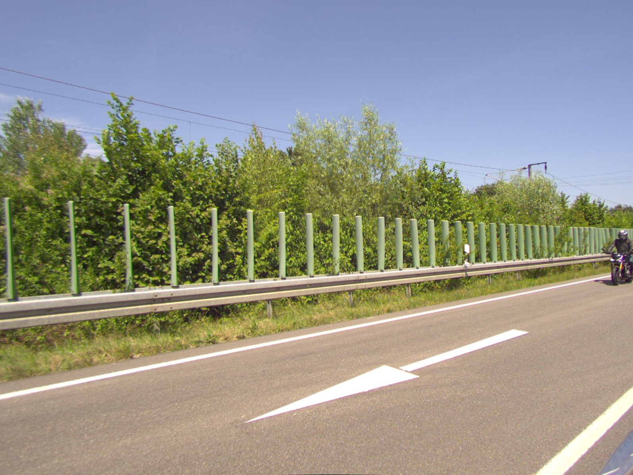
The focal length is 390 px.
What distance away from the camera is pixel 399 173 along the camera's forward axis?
1295 centimetres

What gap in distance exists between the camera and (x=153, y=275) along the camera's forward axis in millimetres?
7802

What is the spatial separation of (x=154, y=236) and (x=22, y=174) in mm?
2439

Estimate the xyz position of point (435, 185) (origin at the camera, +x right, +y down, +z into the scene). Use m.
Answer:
(4.30, -1.80, 13.97)

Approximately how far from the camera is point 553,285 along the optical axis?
1190cm

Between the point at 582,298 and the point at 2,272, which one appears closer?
the point at 2,272

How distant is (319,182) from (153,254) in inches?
267

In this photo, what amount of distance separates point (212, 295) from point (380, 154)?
8.52m

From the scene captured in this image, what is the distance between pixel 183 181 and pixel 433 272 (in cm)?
630

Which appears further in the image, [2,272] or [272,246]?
[272,246]

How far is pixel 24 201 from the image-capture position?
707 centimetres

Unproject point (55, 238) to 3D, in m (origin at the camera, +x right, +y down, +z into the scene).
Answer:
(-4.65, 0.01, 7.21)

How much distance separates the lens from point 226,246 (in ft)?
29.6

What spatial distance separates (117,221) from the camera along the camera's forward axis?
26.4 ft

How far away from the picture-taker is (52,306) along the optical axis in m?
4.93

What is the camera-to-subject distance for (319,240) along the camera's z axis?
10865mm

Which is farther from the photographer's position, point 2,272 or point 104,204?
point 104,204

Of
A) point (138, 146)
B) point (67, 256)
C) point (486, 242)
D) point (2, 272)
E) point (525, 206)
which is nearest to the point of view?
point (2, 272)

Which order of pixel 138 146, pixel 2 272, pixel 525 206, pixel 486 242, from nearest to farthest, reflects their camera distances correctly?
pixel 2 272, pixel 138 146, pixel 486 242, pixel 525 206

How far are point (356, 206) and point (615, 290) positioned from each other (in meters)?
7.61

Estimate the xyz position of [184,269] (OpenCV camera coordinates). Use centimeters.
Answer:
(-265, 62, 803)

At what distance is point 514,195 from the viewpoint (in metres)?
21.4

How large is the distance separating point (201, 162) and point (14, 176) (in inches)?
141
